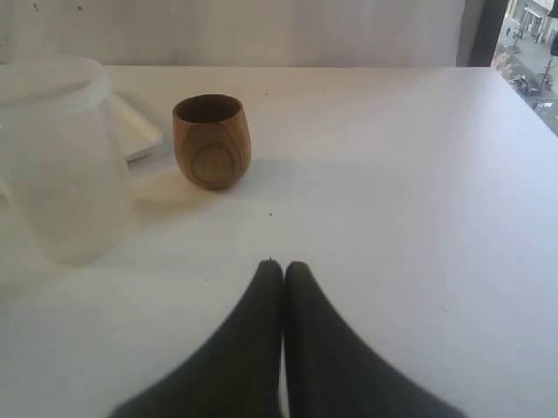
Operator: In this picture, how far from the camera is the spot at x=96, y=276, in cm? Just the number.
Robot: 36.8
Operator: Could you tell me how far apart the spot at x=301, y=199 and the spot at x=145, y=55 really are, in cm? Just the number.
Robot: 50.0
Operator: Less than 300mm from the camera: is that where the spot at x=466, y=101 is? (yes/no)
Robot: no
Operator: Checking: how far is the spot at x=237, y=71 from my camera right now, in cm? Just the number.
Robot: 78.2
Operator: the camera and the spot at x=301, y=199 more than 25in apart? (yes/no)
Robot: no
